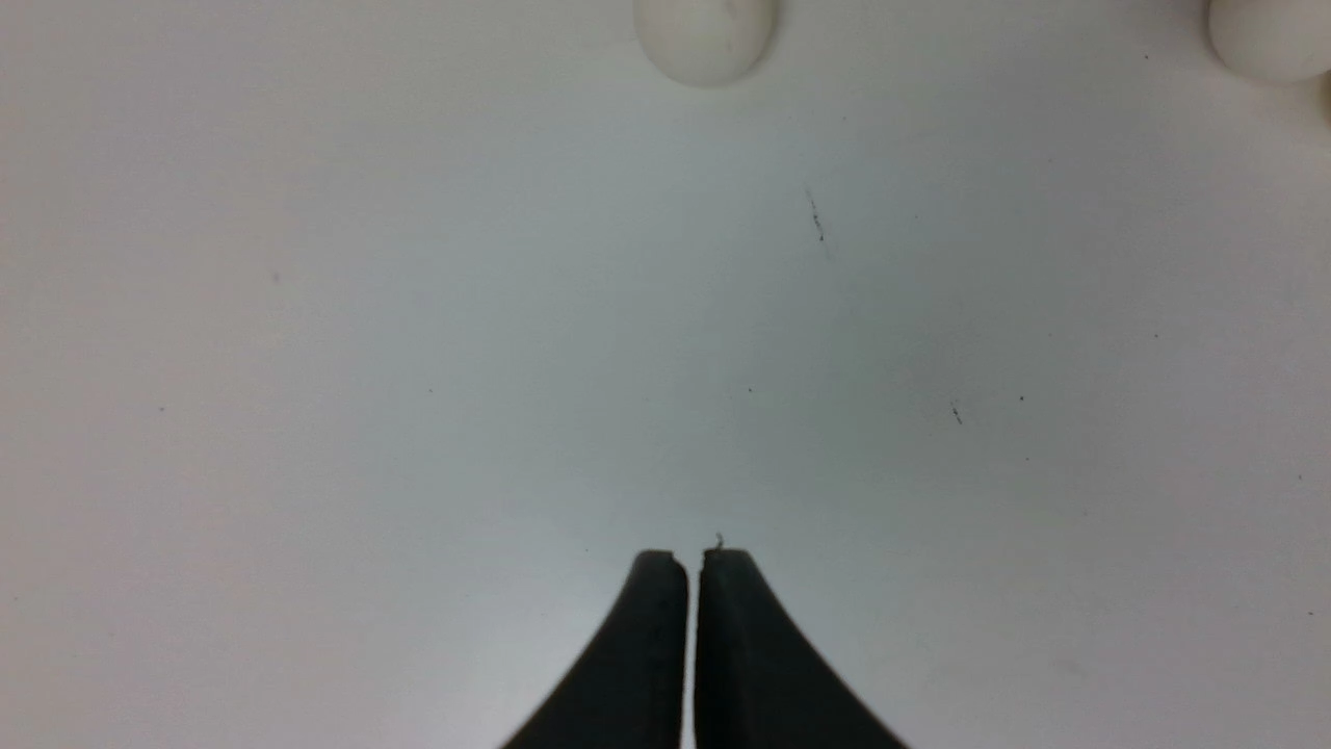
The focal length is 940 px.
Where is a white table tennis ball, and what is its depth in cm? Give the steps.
Location: (700, 34)
Edges: (641, 43), (765, 43)
Span in pixels = 765 - 641 = 124 px
Real span ≈ 3.6 cm
Depth = focal length · real span / span in pixels = 940 · 3.6 / 124 = 27.3 cm
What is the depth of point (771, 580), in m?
0.273
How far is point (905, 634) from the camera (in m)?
0.269
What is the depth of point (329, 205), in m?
0.295
